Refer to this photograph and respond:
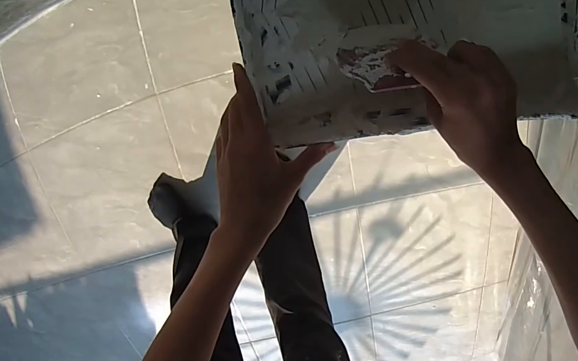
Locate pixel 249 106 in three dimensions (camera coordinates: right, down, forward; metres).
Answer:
(-0.038, -0.070, 0.349)

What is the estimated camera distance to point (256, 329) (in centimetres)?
111.9

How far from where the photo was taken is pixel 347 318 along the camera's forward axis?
110.6cm

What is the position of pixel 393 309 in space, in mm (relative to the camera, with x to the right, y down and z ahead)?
(333, 409, 1118)

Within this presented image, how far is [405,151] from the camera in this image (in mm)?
906

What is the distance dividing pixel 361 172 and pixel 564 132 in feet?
1.620

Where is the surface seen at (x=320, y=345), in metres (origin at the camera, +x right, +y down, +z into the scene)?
(0.043, 0.242, 0.516)

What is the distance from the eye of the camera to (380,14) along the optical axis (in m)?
0.347

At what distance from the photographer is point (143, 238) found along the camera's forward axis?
961 mm

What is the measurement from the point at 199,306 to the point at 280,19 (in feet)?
0.880

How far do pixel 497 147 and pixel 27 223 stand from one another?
1150mm

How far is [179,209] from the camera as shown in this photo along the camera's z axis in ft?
2.953

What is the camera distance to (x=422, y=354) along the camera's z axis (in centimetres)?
122.2

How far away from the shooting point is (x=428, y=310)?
113.4 cm

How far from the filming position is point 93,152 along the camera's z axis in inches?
33.41
